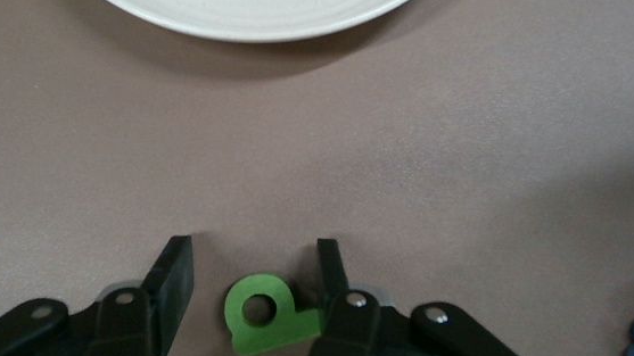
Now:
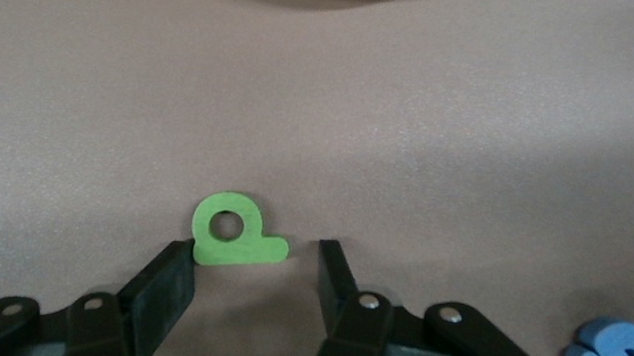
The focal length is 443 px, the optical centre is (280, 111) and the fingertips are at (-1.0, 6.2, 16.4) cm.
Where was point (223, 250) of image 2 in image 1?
[261, 336]
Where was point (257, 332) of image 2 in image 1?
out of view
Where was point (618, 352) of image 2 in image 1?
out of view
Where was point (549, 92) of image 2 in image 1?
[531, 98]
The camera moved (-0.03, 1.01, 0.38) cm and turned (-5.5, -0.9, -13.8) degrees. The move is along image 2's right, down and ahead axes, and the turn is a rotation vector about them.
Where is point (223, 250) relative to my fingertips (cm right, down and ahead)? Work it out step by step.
In image 1: (261, 336)
Lens distortion: small
Corrected for the turn = (261, 336) rotated by (5.5, 0.9, 13.8) degrees = (223, 275)
Disparity in y = 275 − 250 = 25 px
Pixels from centre = 275 − 111 = 164 px
Depth = (focal length × move down − pixels from centre × move ahead) ÷ disparity = (443 × 1.01 − 164 × 0.38) ÷ 25 = (447.43 − 62.32) ÷ 25 = 385.11 ÷ 25 = 15.4 cm
Right of the camera = (x − centre x) × depth ÷ focal length = (223 − 280) × 15.4 ÷ 443 = -2.0 cm
Down from the camera = (y − centre y) × depth ÷ focal length = (250 − 111) × 15.4 ÷ 443 = 4.8 cm
Offset = (right, down, depth) − fingertips = (-2.0, 4.8, 15.4) − (-1.0, 6.2, 16.4) = (-1.0, -1.4, -1.0) cm
Between the fingers? maybe
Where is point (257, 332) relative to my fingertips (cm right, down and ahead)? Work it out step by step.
In image 1: out of view, so can't triangulate
Depth by eye ≈ 15.0 cm
Right of the camera = (x − centre x) × depth ÷ focal length = (257 − 280) × 15.0 ÷ 443 = -0.8 cm
Down from the camera = (y − centre y) × depth ÷ focal length = (332 − 111) × 15.0 ÷ 443 = 7.5 cm
Offset = (right, down, depth) − fingertips = (-0.8, 7.5, 15.0) − (-1.0, 6.2, 16.4) = (0.2, 1.3, -1.4) cm
Between the fingers? maybe
